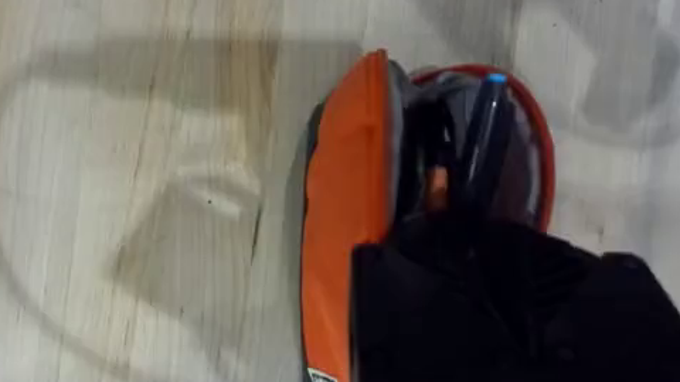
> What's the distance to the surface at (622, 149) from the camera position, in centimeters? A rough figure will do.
32 centimetres
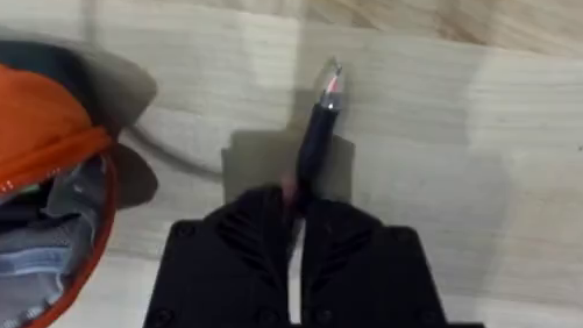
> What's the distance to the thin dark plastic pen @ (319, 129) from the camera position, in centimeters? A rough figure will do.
18 centimetres
